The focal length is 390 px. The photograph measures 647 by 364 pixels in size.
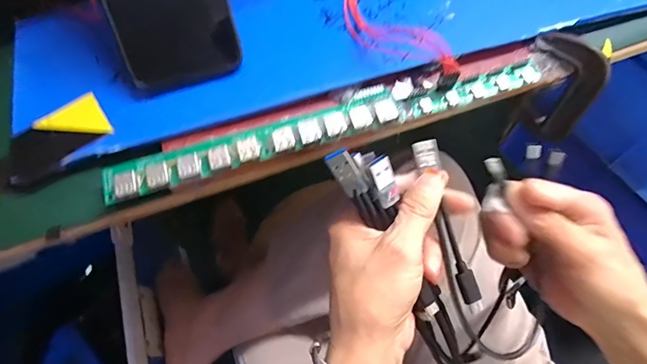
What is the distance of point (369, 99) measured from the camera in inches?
10.84

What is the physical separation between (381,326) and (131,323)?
15.04 inches

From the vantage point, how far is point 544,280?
26.0 centimetres

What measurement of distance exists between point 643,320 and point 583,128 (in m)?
0.423

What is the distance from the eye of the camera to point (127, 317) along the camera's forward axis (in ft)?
1.535

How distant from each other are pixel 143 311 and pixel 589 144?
65.7cm

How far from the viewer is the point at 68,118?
0.273 meters

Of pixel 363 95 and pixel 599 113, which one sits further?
pixel 599 113

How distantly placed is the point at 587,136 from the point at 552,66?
14.04 inches

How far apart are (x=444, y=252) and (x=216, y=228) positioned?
2.503 ft

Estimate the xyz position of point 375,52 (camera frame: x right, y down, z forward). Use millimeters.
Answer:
(37, -93, 282)

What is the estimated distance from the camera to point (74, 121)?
27.1cm

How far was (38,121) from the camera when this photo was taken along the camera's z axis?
0.273 meters

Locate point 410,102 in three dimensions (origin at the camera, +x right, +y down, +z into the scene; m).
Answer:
(0.061, -0.056, 0.277)

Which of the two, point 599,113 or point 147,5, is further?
point 599,113

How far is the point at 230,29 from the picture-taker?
0.270m

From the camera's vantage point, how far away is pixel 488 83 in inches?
11.14

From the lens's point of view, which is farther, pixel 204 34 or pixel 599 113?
pixel 599 113

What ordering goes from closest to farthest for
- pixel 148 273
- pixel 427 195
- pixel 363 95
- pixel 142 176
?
1. pixel 427 195
2. pixel 142 176
3. pixel 363 95
4. pixel 148 273

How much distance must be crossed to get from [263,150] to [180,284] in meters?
0.383

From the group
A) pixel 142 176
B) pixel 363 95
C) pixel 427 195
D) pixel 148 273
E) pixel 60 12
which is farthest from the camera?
pixel 148 273

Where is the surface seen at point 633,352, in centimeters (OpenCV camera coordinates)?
(19.0, 10.4, 24.2)

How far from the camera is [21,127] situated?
27.2 cm
